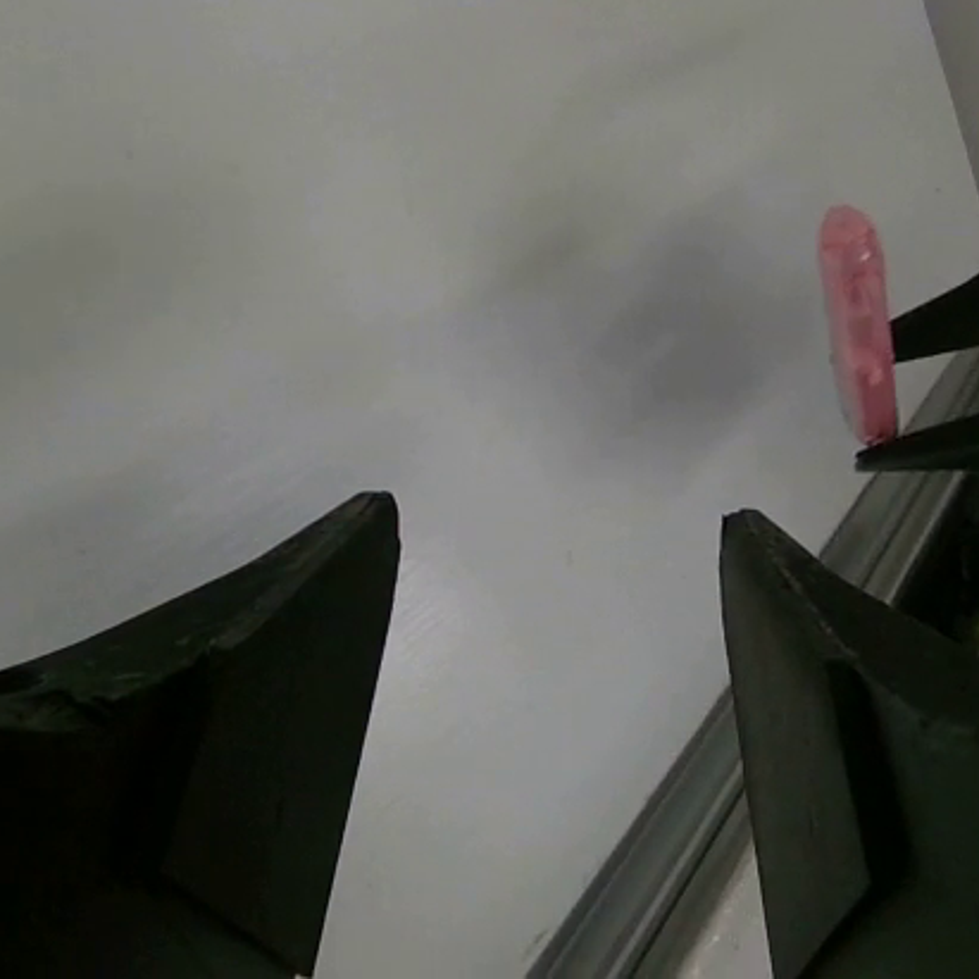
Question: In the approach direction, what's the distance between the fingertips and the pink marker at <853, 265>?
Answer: 7.6 cm

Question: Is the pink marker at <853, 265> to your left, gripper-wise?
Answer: no

